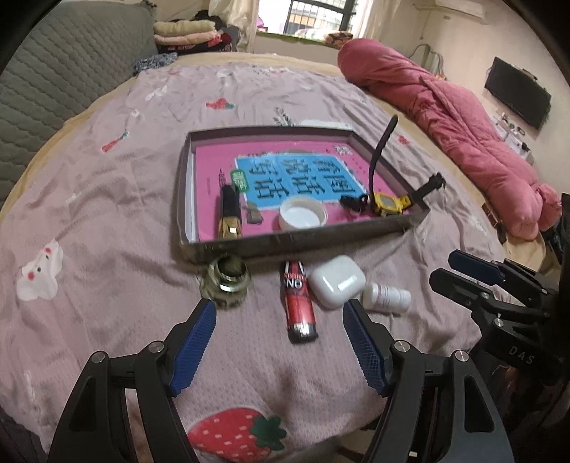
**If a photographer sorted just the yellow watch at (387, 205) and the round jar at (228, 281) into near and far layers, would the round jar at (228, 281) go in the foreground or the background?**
The foreground.

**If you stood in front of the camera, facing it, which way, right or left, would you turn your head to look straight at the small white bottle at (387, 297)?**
Left.

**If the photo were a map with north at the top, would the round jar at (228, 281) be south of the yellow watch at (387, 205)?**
Yes.

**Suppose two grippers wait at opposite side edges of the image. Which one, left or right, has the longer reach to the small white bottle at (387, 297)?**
Left.

